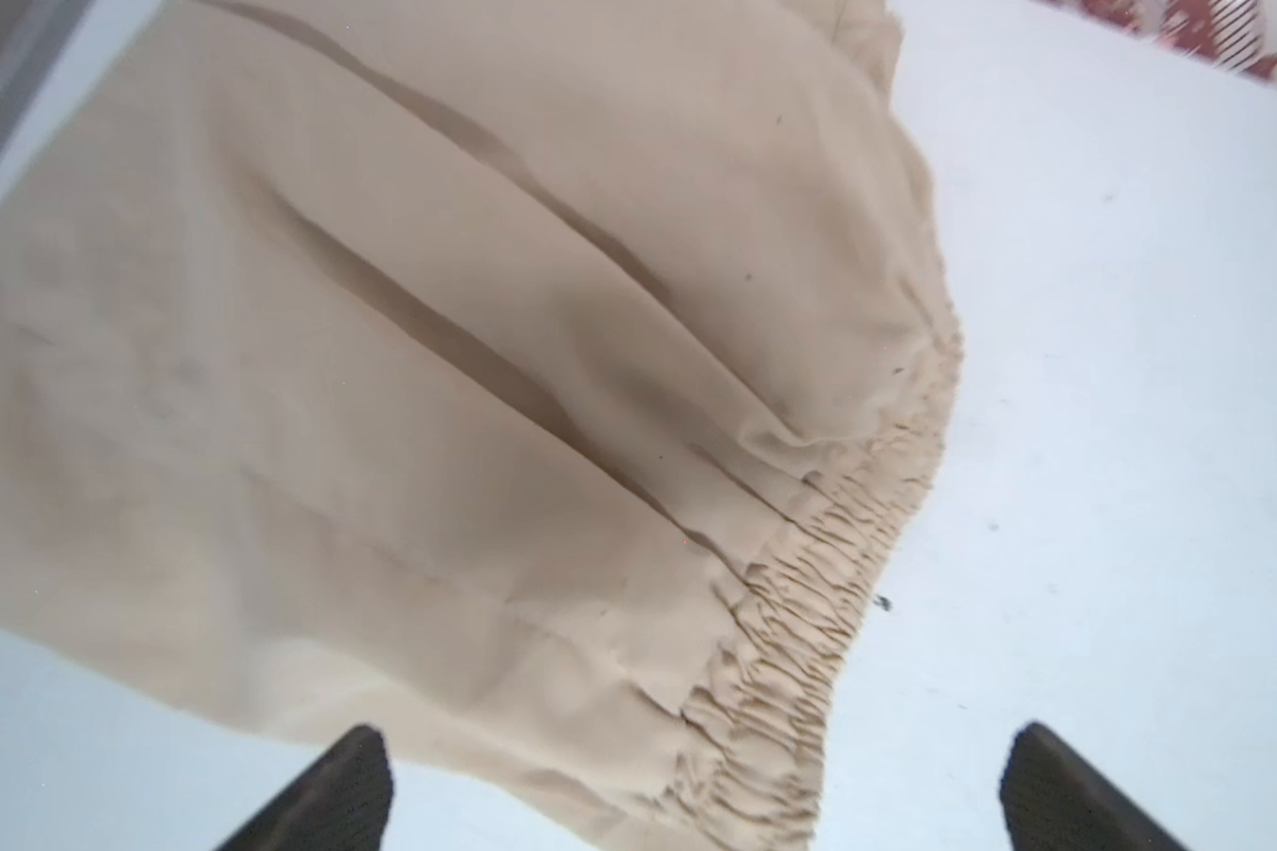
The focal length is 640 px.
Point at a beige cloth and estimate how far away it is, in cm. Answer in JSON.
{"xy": [414, 399], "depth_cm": 14.9}
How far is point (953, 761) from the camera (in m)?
0.210
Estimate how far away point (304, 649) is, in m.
0.141
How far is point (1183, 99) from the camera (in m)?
0.286
